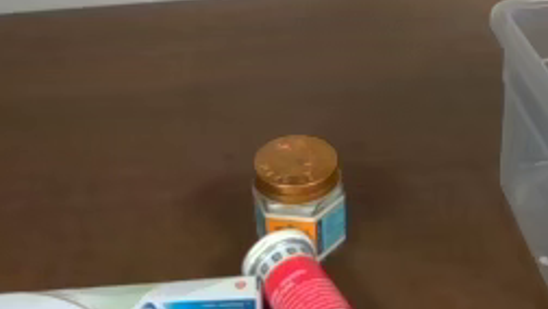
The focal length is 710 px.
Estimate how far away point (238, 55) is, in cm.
53.0
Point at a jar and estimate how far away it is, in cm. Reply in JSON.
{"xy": [299, 188], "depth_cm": 31.6}
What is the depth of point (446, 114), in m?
0.445
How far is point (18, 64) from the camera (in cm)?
54.0
